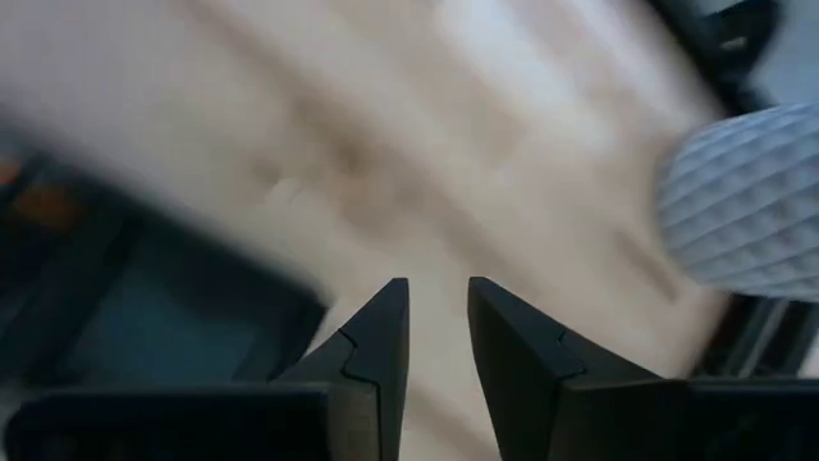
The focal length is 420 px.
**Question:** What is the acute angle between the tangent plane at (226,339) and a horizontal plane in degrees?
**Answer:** 1

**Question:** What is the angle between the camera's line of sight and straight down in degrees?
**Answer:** 18

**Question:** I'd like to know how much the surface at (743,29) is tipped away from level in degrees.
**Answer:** 72

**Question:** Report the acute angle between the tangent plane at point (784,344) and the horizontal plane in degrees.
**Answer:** 5

